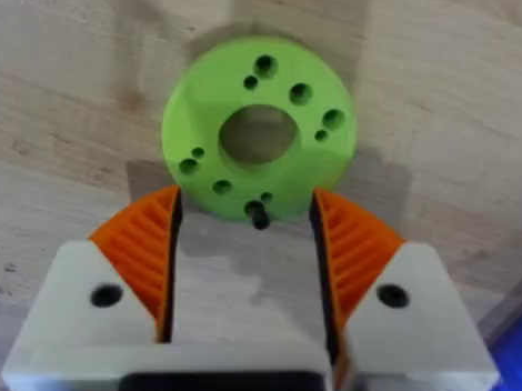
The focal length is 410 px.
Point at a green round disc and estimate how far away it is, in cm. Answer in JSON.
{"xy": [260, 70], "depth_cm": 17.5}
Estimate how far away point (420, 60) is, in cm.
18.9
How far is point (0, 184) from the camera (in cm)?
21.7
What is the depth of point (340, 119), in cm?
18.4
